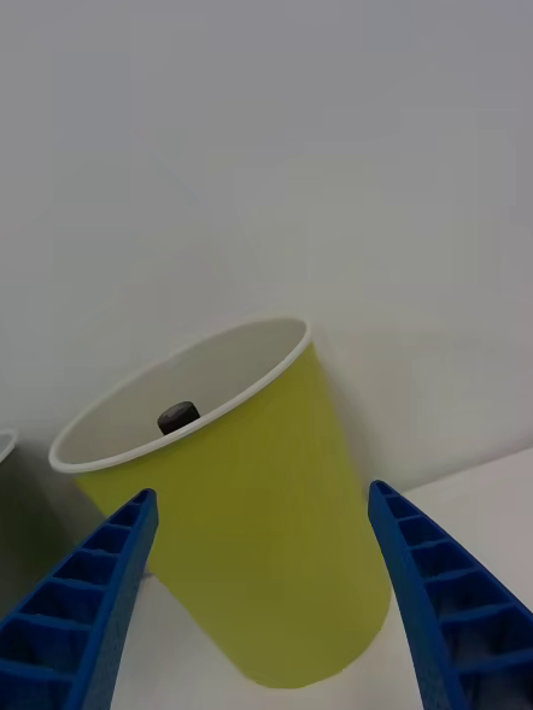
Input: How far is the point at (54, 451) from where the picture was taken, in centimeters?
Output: 32.0 cm
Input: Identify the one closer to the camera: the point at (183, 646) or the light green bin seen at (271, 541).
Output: the light green bin seen at (271, 541)
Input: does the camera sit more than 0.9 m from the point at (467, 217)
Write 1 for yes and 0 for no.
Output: 0
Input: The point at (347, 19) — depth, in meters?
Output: 0.335 m
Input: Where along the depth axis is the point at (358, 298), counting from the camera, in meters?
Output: 0.415 m
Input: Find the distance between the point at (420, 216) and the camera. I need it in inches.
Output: 15.2 in
